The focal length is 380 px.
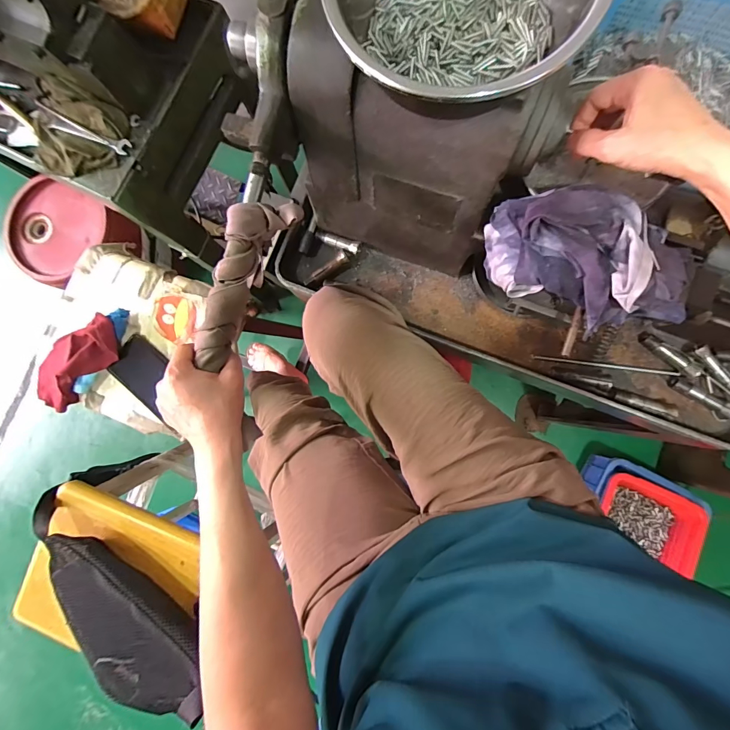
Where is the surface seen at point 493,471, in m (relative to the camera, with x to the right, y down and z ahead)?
(0.129, 0.106, 0.376)

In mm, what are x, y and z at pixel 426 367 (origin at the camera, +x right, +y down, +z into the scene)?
(67, 3, 410)

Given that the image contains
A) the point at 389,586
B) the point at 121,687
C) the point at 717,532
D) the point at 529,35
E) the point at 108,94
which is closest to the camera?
the point at 529,35

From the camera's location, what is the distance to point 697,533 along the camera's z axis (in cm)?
93.3

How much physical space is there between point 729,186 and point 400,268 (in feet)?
1.23

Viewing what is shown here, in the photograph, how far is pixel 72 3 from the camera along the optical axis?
19.36 inches

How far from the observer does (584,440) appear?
3.734ft

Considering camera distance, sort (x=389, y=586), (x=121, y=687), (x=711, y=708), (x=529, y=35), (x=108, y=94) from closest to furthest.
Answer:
(x=711, y=708) → (x=529, y=35) → (x=389, y=586) → (x=121, y=687) → (x=108, y=94)

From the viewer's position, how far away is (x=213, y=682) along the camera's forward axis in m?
0.27

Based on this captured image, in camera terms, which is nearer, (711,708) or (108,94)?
(711,708)

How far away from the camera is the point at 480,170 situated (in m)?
0.34

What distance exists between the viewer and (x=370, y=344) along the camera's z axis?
0.42m

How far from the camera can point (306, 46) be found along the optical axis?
310 millimetres

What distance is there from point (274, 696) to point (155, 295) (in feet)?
1.85

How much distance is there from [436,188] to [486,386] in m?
0.93

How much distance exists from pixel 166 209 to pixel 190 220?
0.07 meters

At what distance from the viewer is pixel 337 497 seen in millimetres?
460

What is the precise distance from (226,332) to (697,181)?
40.1 centimetres

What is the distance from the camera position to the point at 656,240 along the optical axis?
316mm

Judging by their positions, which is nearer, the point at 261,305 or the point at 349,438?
the point at 349,438

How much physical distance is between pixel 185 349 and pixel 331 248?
1.046ft

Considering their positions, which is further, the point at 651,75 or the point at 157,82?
the point at 157,82

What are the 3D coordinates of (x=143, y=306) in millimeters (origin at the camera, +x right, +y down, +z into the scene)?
(-359, -94, 611)
